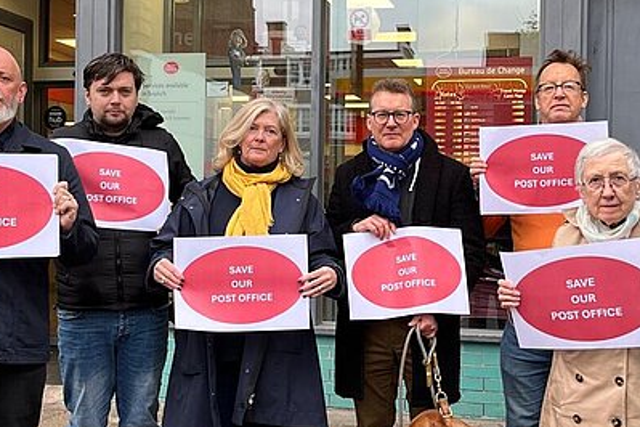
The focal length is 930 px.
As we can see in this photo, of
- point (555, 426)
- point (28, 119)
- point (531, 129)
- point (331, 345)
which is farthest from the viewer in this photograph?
point (28, 119)

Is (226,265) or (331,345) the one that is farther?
(331,345)

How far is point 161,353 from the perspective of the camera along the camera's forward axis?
13.5 ft

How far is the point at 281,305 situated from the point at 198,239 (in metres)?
0.42

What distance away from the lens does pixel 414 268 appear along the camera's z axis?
151 inches

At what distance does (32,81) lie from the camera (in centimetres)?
917

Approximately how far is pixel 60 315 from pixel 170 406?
2.22ft

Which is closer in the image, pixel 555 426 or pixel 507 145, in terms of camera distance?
pixel 555 426

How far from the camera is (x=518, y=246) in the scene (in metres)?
4.05

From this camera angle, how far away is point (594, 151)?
10.6 ft

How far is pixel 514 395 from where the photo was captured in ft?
12.6

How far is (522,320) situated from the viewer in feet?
11.2

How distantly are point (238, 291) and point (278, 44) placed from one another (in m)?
3.44

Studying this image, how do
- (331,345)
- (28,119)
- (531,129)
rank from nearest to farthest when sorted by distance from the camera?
(531,129) < (331,345) < (28,119)

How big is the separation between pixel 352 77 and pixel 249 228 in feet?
10.1

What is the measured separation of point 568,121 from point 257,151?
53.7 inches

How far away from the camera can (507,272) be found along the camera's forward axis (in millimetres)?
3439

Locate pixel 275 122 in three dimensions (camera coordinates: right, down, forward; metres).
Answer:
(-0.18, -0.37, 3.77)

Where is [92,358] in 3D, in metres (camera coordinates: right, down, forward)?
(-0.96, 0.61, 3.98)

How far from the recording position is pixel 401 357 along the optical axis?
3955 millimetres

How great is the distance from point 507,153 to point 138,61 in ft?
12.5

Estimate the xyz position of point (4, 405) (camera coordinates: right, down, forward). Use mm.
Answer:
(-1186, 719, 3558)

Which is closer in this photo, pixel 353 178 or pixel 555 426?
pixel 555 426
